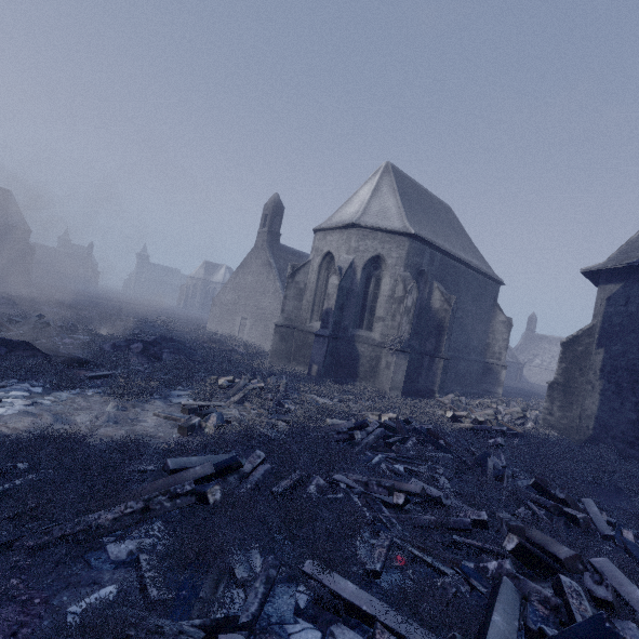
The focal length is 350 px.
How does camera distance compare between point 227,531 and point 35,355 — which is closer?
point 227,531

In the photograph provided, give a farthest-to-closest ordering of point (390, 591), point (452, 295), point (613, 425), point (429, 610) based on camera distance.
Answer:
point (452, 295) → point (613, 425) → point (390, 591) → point (429, 610)

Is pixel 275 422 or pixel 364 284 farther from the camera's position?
pixel 364 284

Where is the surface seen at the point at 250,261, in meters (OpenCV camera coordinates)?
(-6.04, -5.17, 30.60)

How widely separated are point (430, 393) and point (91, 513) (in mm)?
15198

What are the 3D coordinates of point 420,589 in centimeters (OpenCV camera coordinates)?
(103, 276, 352)

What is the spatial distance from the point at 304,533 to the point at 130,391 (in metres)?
6.34

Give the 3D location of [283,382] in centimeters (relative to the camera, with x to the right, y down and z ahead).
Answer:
(-123, 218, 1212)

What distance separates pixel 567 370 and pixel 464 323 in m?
6.20

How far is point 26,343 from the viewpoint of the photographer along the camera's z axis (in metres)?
9.59

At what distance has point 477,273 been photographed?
20.2 metres

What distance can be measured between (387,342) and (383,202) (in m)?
7.23

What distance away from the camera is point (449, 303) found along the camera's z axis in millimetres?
16857

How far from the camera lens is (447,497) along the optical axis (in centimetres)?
514

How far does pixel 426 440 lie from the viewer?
8.80 metres

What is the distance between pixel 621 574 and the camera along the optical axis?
13.1 ft

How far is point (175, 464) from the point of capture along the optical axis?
4883 millimetres

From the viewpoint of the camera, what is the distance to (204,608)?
2990 mm

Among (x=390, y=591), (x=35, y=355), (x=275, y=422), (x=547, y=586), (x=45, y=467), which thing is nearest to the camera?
(x=390, y=591)

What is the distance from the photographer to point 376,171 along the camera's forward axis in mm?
18757

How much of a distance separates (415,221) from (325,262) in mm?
4966

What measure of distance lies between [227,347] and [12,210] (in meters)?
46.9

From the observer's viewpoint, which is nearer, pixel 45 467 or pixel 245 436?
pixel 45 467
